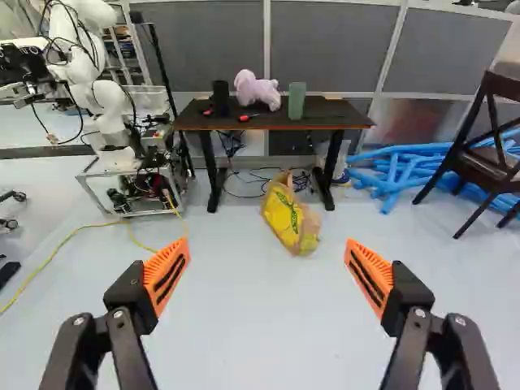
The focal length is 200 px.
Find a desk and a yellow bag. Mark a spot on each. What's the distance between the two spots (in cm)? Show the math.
Desk: pixel (283, 124), depth ~ 101.7 cm
Yellow bag: pixel (285, 217), depth ~ 119.5 cm
Gap across the image ~ 49.7 cm
Depth gap = 119.5 - 101.7 = 17.8 cm
Distance = sqrt(gap across the image**2 + depth gap**2) = sqrt(49.7**2 + 17.8**2) = 52.8 cm
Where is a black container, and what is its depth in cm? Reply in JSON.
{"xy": [220, 98], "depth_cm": 102.5}
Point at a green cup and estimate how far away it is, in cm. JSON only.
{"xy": [297, 100], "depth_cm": 99.4}
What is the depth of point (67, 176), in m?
1.769
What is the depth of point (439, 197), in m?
1.596
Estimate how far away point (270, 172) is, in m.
1.864
